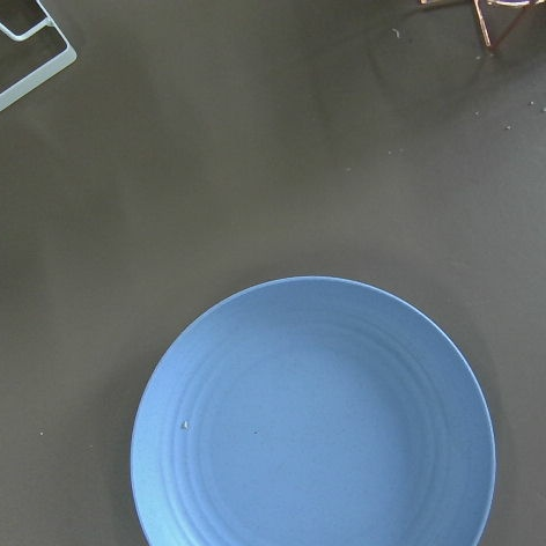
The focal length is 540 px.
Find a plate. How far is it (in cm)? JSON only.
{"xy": [314, 422], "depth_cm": 35.8}
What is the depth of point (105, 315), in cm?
36.3
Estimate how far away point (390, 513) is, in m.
0.35
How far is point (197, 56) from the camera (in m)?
0.38
